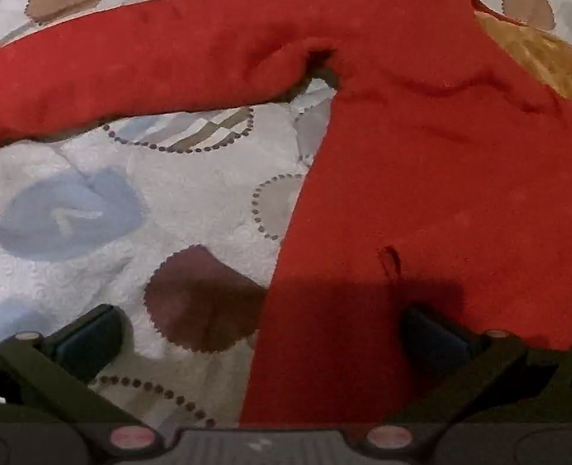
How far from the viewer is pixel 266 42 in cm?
25.0

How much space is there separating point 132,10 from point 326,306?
24.4cm

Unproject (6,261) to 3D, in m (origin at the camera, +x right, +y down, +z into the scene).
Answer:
(-0.108, 0.013, 0.145)

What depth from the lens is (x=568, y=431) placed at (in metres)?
0.055

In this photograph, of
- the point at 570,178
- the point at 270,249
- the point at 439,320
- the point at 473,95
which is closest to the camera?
the point at 439,320

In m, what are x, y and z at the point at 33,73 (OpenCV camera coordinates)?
(-0.149, -0.093, 0.216)

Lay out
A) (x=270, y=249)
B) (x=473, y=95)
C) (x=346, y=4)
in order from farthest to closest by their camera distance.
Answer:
(x=346, y=4) > (x=473, y=95) > (x=270, y=249)

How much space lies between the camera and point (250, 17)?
26.4 cm

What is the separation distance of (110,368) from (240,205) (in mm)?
84

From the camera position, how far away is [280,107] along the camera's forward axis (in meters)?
0.236

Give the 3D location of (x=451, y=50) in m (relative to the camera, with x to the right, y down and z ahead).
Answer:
(0.111, -0.118, 0.257)

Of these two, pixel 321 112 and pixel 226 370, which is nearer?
pixel 226 370

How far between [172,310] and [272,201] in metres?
0.065

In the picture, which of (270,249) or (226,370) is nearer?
(226,370)

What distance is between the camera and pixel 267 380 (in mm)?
129

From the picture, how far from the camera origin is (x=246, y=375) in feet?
0.471

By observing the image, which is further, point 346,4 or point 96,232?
point 346,4

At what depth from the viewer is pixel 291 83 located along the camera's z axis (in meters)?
0.241

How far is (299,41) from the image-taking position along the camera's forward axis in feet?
0.823

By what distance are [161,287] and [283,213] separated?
0.198ft

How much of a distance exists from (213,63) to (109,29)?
0.266 ft

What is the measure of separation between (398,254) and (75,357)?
0.112 metres

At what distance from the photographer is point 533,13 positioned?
338mm
